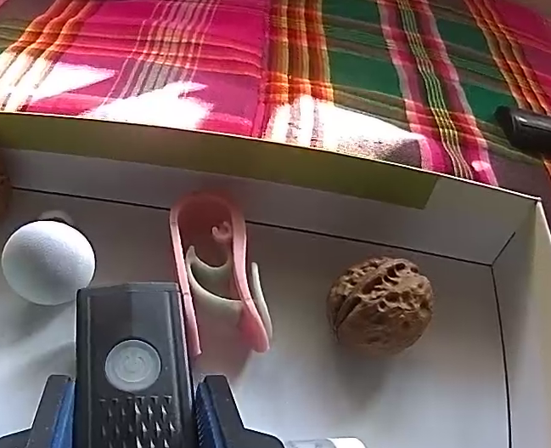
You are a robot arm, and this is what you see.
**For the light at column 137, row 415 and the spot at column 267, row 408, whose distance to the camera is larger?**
The spot at column 267, row 408 is more distant.

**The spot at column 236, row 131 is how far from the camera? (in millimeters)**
208 mm, roughly.

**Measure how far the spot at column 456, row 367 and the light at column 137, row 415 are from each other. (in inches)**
3.9 in or so.

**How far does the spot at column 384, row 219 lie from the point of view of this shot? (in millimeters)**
The depth is 166 mm.

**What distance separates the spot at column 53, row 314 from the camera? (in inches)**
Depth: 5.5 in.

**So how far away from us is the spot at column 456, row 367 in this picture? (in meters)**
Estimated at 0.151 m.

